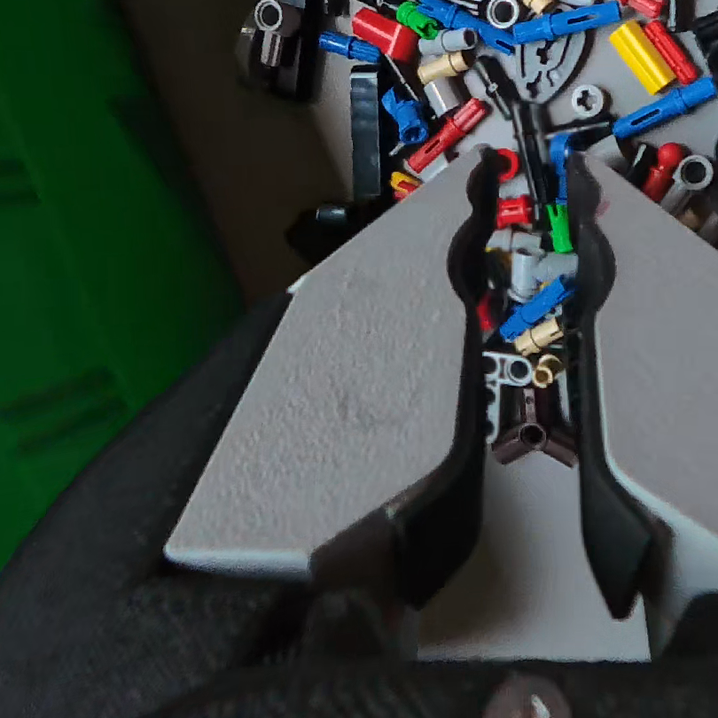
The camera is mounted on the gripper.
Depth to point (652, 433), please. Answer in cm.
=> Roughly 7.3 centimeters.
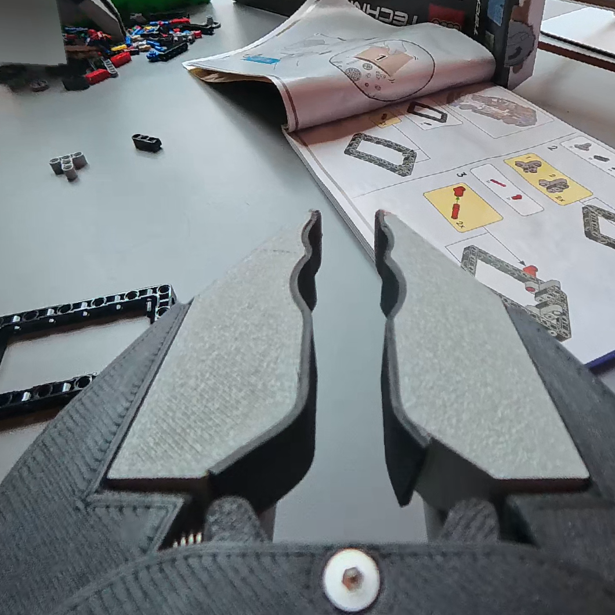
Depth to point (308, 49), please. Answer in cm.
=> Roughly 43.2 centimeters.
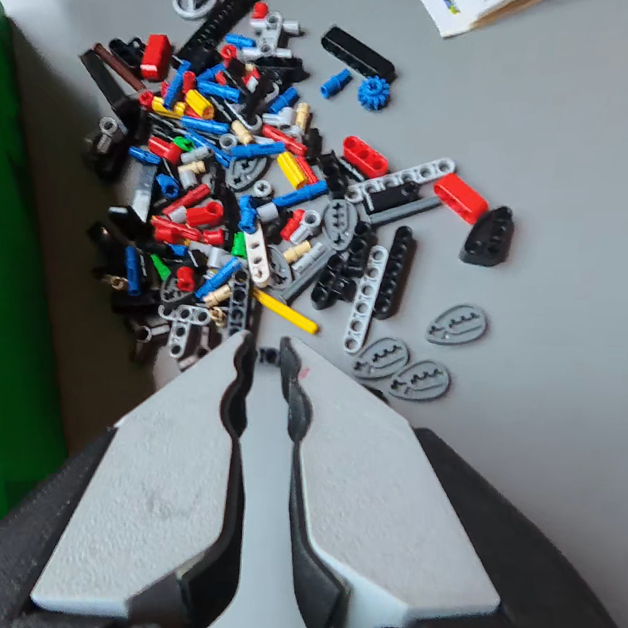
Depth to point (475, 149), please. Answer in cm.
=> Roughly 22.5 centimeters.
